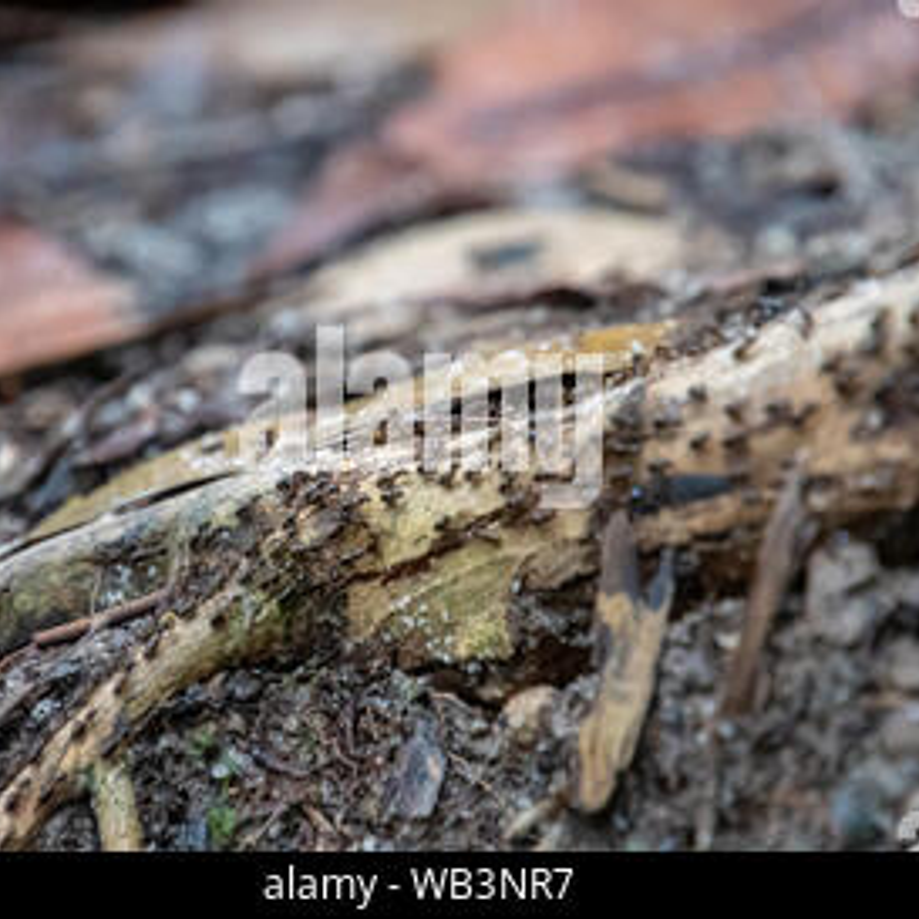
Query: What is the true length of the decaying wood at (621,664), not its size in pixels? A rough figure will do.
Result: 5cm
